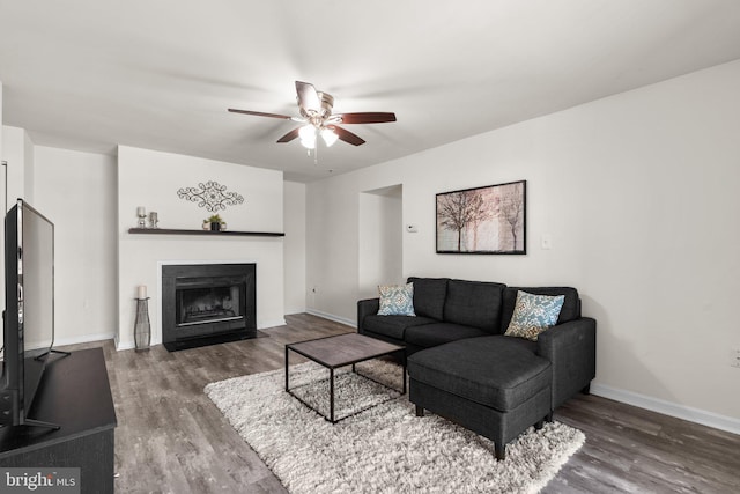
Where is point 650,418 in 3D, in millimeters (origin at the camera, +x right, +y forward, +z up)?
(2072, 2598, -1265)

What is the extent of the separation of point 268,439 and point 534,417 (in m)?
1.72

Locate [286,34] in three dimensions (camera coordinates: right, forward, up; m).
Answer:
(-0.50, 2.08, 1.26)

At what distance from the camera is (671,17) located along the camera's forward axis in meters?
1.94

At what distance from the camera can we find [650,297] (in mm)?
2756

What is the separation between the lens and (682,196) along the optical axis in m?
2.61

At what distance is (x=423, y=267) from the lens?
4.57 metres

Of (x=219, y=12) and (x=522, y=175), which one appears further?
(x=522, y=175)

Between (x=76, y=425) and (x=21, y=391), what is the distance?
0.72 ft

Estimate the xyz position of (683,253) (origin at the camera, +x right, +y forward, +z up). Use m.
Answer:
(2.32, 2.60, -0.05)

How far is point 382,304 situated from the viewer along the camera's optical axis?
4.05 meters

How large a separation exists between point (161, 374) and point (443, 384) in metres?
2.83

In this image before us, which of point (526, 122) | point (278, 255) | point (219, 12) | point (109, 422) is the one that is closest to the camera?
point (109, 422)

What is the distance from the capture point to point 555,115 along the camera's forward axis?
329 cm

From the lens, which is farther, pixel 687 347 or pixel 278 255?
pixel 278 255

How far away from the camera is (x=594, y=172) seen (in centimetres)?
304

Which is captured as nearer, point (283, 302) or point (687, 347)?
point (687, 347)

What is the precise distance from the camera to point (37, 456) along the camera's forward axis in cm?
118

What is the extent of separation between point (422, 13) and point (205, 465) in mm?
2825

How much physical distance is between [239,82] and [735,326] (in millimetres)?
3927

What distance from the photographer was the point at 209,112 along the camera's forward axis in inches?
128

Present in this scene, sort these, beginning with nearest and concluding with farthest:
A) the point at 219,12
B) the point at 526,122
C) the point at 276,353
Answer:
the point at 219,12, the point at 526,122, the point at 276,353

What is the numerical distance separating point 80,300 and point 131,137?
2328 mm
